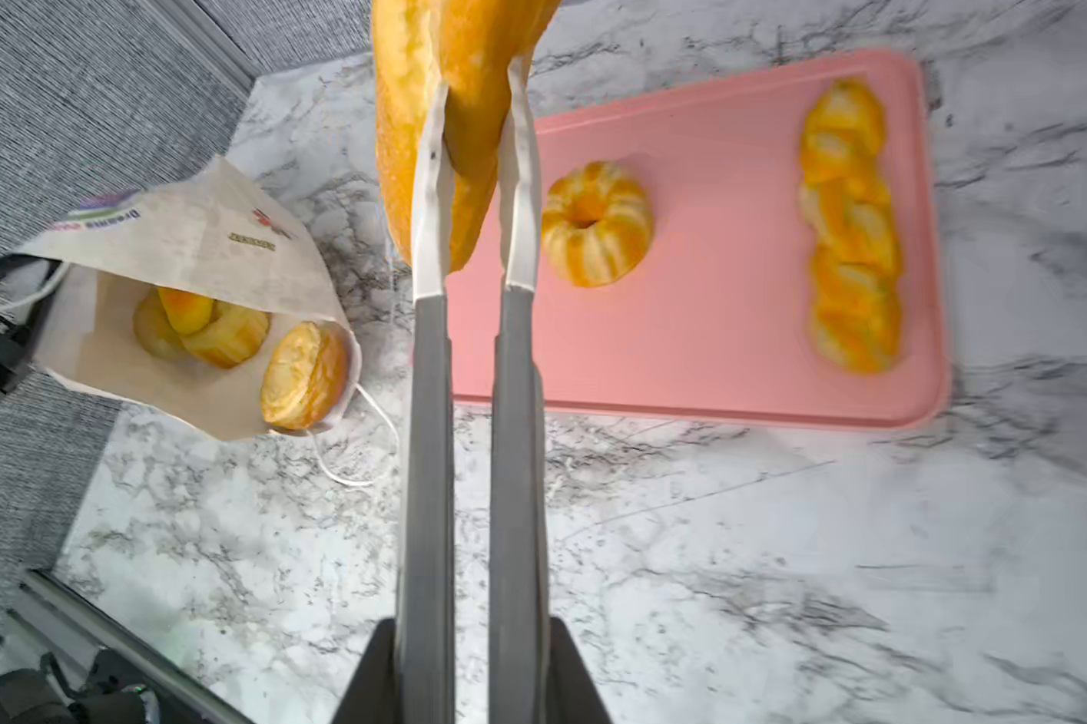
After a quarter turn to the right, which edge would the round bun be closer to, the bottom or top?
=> top
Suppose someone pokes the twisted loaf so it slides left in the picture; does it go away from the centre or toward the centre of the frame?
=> toward the centre
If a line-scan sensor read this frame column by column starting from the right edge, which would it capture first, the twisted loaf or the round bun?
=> the twisted loaf
